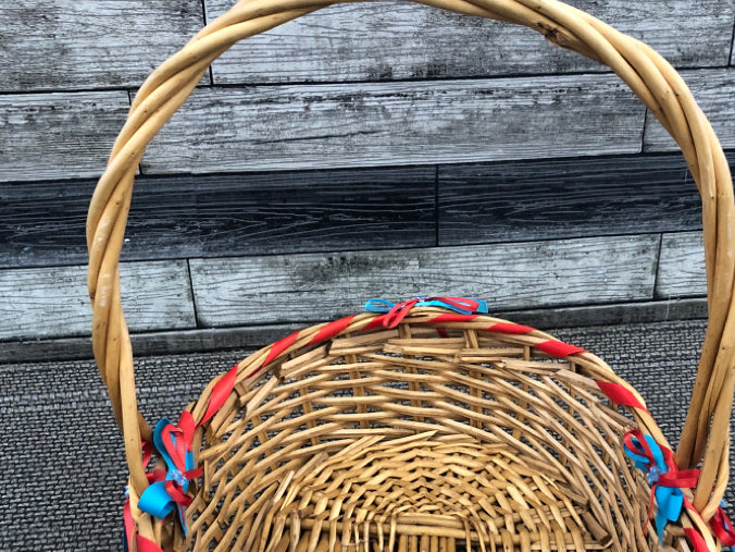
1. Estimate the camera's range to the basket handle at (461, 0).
53.1cm
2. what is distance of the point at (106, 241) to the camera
55.5cm
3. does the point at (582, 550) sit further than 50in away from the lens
no
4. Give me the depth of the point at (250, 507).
77.3cm
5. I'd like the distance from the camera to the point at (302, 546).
76.3cm
